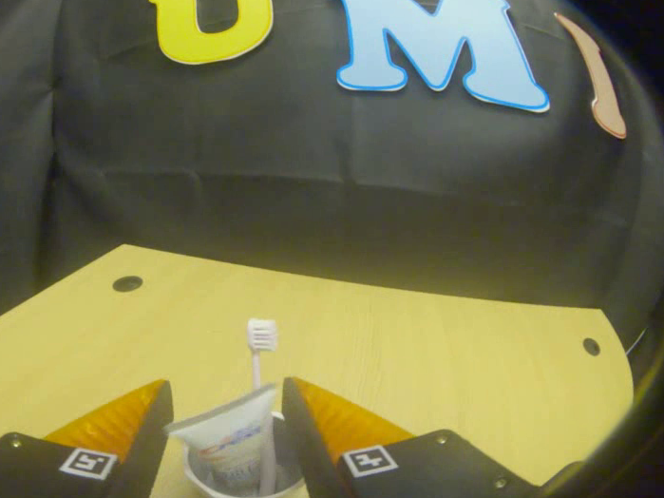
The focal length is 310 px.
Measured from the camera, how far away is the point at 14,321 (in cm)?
28.5

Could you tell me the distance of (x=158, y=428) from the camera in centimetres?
9.6

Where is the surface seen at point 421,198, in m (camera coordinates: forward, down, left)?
(0.514, -0.096, -0.159)

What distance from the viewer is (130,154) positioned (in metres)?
0.627

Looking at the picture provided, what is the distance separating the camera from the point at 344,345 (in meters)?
0.402

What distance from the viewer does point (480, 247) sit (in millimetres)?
514

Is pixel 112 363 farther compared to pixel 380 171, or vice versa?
pixel 380 171

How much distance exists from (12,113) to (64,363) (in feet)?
2.822

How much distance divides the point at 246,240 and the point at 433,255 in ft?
1.257

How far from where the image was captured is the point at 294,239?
60.5 cm

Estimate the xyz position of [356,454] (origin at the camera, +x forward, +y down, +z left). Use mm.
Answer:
(78, 72, -15)

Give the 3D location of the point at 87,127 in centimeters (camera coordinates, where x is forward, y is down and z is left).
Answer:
(61.1, -41.9, 66.6)

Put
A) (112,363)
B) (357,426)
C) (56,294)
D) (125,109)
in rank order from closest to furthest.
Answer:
(357,426)
(112,363)
(56,294)
(125,109)

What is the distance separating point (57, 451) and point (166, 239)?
2.438ft

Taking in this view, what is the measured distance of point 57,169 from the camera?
0.647 metres

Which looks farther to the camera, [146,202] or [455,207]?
[146,202]

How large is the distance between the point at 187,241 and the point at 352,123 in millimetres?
489

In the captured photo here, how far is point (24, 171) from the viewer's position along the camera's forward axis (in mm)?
531

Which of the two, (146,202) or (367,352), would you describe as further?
(146,202)

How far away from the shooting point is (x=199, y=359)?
33.2 centimetres

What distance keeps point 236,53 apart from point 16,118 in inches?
27.65

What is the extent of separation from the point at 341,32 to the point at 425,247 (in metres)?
0.464

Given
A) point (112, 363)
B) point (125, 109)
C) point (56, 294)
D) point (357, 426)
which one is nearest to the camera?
point (357, 426)
